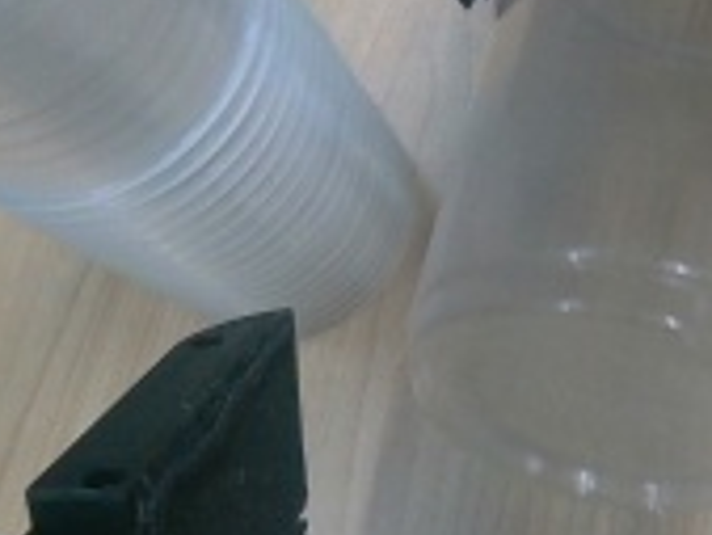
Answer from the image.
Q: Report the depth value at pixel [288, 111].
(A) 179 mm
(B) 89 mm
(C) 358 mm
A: A
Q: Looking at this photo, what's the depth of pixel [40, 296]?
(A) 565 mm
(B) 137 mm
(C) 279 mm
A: C
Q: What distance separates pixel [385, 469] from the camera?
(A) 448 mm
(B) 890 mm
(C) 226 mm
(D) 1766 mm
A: C
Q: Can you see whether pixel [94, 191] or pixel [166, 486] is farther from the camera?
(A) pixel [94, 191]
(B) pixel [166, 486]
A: A
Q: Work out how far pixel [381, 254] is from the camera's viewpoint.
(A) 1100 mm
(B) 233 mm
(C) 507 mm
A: B
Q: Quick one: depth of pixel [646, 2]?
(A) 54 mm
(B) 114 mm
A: B
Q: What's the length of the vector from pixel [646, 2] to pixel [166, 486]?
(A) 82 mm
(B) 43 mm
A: A
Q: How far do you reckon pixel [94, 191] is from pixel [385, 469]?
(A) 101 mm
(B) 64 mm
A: A
